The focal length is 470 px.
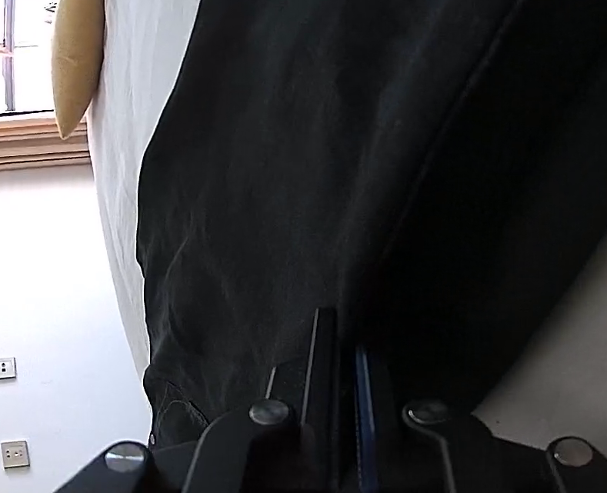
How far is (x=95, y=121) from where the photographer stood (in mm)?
925

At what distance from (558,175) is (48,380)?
162.4 centimetres

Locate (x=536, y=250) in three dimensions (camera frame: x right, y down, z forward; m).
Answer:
(0.049, 0.002, 0.091)

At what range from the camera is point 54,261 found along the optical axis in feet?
5.846

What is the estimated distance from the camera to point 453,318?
4.21 inches

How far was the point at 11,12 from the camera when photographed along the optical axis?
8.997ft

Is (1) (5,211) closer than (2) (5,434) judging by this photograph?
No

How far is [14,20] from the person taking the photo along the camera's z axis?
9.173 ft

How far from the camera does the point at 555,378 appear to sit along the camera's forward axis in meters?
0.094

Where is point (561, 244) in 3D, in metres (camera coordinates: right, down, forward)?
(0.053, 0.001, 0.087)

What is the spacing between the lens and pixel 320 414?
85 mm

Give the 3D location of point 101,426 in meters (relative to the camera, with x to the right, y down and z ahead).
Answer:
(-0.628, 0.566, 1.291)

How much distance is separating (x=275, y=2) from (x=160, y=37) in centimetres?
26.5

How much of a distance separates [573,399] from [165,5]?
0.390 m

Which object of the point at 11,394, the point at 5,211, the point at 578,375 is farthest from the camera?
the point at 5,211

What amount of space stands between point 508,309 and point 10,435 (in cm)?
153.3

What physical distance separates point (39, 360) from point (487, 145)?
1673mm

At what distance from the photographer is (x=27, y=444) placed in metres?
1.157

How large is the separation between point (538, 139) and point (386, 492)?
0.071 m

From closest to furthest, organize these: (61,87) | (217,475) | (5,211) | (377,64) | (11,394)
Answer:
1. (217,475)
2. (377,64)
3. (61,87)
4. (11,394)
5. (5,211)

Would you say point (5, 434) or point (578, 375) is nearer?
point (578, 375)

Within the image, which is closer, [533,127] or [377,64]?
[533,127]

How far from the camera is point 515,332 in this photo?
9.9 centimetres
